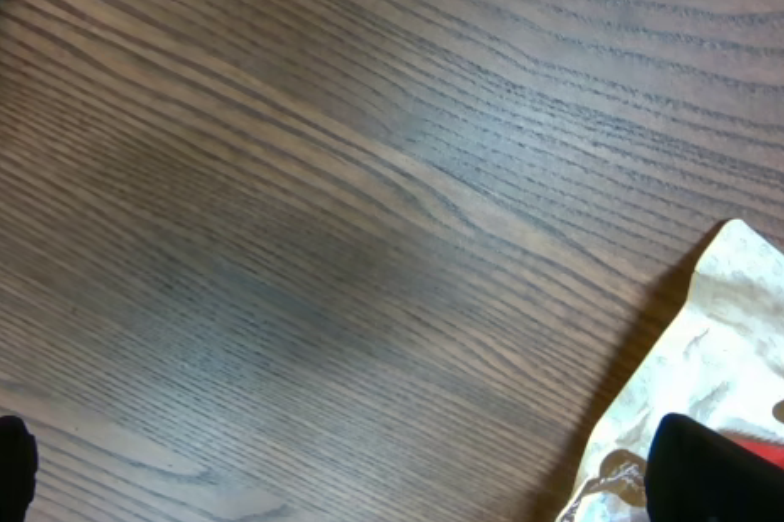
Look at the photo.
Prompt: How far must I translate sideways so my jaws align with the beige bag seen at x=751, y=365 (cm)?
Response: right 15.4 centimeters

Prompt: Along the gripper's pointing direction, would the beige bag lie beyond a 20 centimeters advance?
Response: no

